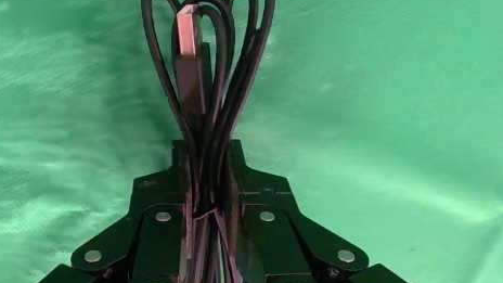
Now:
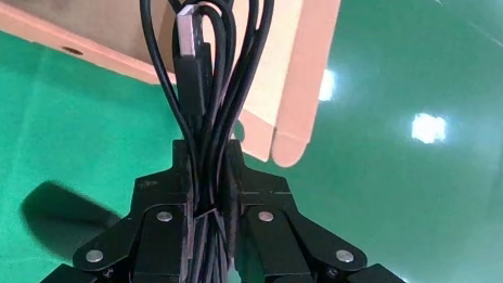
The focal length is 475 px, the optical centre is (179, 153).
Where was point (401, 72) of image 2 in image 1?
out of view
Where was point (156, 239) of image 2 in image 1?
on the gripper
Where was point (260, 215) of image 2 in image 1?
on the gripper
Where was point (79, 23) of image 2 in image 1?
out of view
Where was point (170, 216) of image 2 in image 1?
on the gripper
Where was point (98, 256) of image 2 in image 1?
on the gripper
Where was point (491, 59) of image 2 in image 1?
out of view
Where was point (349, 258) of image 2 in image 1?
on the gripper
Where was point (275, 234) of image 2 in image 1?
on the gripper
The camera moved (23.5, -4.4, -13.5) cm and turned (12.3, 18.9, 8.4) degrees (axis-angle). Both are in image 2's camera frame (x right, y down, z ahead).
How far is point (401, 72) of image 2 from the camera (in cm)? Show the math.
Match in image 1: out of view, so can't triangulate
Depth by eye ≈ 64.7 cm
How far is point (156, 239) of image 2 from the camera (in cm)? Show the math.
Match in image 1: it moves with the camera, so can't triangulate
Depth by eye ≈ 10.4 cm
